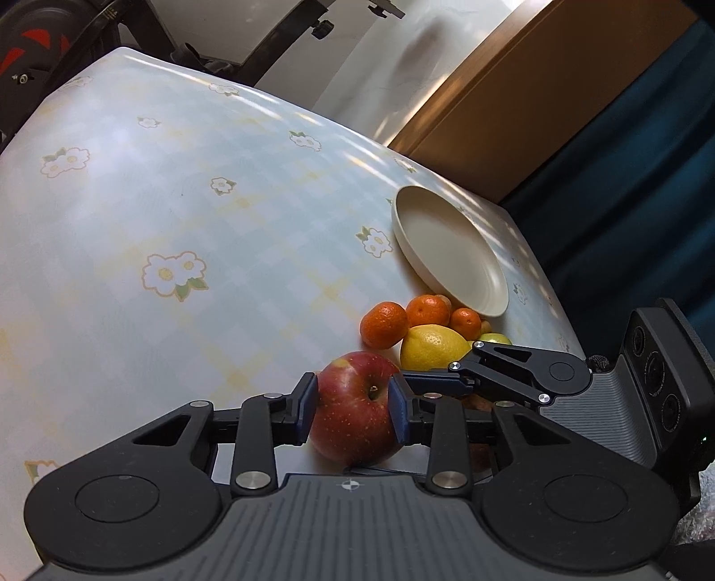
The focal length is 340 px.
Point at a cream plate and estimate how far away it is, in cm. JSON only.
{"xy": [452, 250], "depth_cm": 43.1}
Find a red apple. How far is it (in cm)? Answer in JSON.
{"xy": [352, 415], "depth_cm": 14.9}
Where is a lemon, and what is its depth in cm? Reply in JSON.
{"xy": [431, 346], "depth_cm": 23.5}
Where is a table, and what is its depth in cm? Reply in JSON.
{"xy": [178, 214], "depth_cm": 22.2}
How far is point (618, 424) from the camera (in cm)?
13.4
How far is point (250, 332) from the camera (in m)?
0.210
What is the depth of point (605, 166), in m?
0.585
